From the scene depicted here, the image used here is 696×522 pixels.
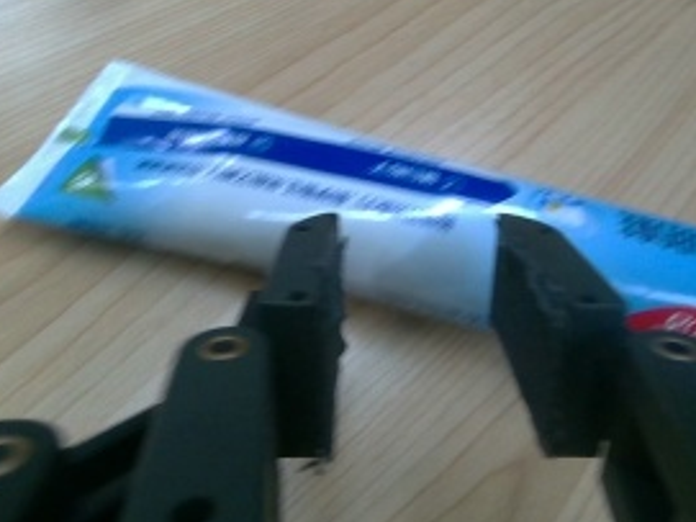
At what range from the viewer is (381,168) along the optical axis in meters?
0.132

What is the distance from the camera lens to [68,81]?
0.176 meters

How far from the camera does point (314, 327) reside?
0.258 feet

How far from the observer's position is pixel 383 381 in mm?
138

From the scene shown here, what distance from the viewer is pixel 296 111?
0.578ft

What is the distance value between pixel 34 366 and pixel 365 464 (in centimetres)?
8.1

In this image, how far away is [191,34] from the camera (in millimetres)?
190

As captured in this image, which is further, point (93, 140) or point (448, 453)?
point (93, 140)

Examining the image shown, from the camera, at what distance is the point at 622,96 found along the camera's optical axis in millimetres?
190

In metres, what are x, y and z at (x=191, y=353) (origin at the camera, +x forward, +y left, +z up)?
(0.074, 0.020, -0.012)

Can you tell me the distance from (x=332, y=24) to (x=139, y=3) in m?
0.066

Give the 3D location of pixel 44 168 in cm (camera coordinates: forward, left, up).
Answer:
(14.8, 7.8, 2.4)

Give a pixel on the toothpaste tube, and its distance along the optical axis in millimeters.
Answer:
(417, 225), 125 millimeters

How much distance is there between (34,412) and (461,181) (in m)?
0.110

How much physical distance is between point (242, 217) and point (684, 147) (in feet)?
0.488

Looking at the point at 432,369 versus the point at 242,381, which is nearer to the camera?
the point at 242,381

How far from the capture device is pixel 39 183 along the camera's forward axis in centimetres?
14.5

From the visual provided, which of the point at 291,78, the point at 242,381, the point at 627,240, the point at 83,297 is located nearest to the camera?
the point at 242,381
